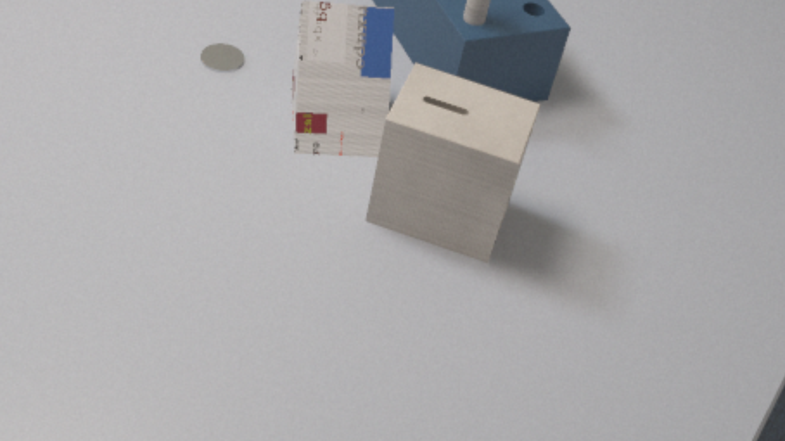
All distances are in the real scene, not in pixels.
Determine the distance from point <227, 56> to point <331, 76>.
7.8 centimeters
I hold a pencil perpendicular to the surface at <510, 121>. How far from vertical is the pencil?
0 degrees
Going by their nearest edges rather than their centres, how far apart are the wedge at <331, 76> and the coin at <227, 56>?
3.2 centimeters
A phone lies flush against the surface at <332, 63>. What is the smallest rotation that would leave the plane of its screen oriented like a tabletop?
49 degrees
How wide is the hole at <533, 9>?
1.3 centimeters
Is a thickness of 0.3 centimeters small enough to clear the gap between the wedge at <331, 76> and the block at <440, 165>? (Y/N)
Y
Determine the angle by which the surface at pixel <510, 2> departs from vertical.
90 degrees
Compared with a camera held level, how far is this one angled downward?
45 degrees
